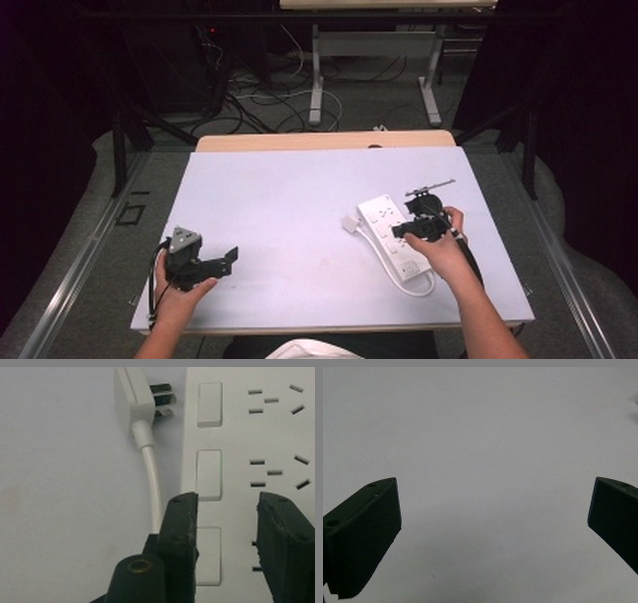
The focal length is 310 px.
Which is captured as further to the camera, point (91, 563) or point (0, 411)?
point (0, 411)

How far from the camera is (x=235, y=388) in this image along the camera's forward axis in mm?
179

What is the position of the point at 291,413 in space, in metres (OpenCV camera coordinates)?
(0.075, -0.040, 0.164)

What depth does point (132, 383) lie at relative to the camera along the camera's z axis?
0.191 metres

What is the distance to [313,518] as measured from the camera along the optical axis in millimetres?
144

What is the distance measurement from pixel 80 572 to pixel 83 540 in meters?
0.021

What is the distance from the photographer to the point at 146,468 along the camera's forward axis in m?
0.190

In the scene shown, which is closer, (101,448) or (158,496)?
(158,496)

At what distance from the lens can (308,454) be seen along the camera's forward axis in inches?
6.08

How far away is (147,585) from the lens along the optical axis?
0.064 m

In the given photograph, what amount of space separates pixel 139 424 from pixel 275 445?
8.3cm

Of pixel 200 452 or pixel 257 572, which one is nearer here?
pixel 257 572

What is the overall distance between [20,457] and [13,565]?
0.262 feet

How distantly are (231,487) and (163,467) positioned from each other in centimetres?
5.8

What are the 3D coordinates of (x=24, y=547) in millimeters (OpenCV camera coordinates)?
(-88, 43, 218)

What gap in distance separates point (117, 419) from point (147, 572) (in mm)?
176

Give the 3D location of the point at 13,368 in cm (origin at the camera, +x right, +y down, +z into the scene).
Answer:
(-11.7, -9.6, 27.5)

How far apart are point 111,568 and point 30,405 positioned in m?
0.148

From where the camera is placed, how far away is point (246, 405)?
17.3 cm

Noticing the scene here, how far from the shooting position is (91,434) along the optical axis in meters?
0.231

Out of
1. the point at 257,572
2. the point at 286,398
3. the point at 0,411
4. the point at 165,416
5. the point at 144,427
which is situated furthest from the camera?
the point at 0,411

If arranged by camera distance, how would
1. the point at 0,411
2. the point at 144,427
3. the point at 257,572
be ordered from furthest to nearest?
the point at 0,411 > the point at 144,427 > the point at 257,572

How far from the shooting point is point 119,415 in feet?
0.707
